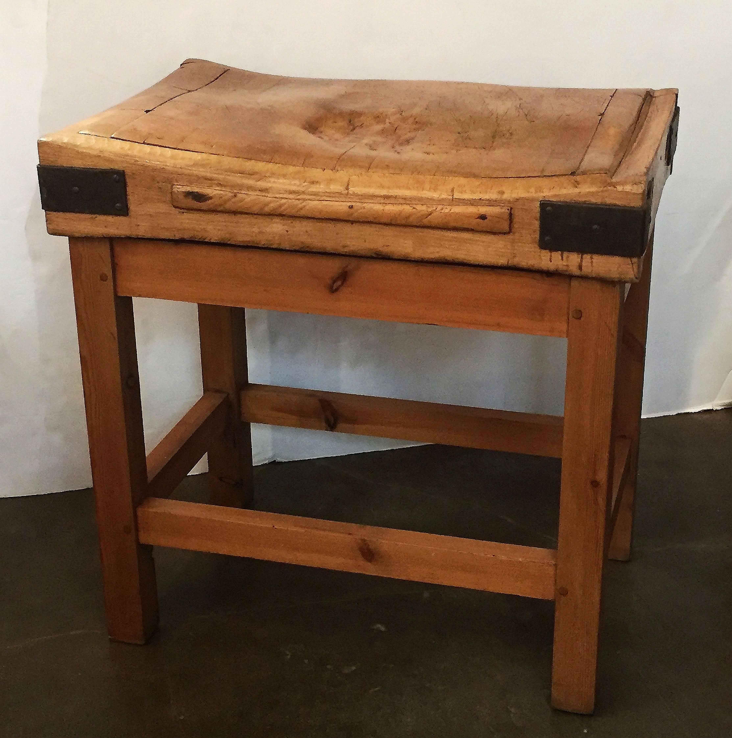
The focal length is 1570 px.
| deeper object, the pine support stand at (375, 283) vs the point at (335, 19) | the point at (335, 19) |
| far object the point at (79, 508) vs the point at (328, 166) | the point at (79, 508) |
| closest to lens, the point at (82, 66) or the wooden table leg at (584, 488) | the wooden table leg at (584, 488) |
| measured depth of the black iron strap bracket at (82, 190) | 7 ft |
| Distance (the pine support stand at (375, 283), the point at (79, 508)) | 3 ft |
